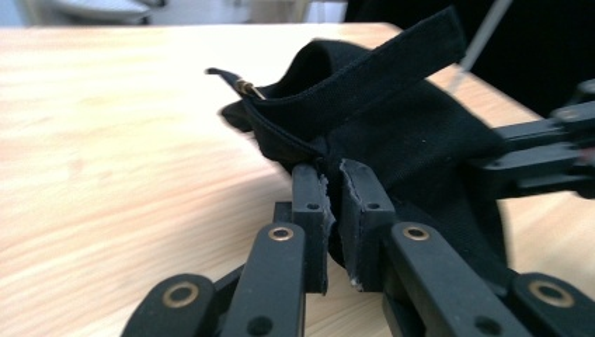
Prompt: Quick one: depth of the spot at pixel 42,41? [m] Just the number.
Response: 0.374

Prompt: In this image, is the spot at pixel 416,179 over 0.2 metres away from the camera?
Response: no

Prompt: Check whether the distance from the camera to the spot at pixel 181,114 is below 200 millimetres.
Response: no

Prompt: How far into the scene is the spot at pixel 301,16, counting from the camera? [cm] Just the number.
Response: 166.7

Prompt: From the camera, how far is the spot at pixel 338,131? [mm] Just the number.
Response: 133

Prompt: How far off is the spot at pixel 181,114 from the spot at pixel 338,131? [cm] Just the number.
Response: 24.4

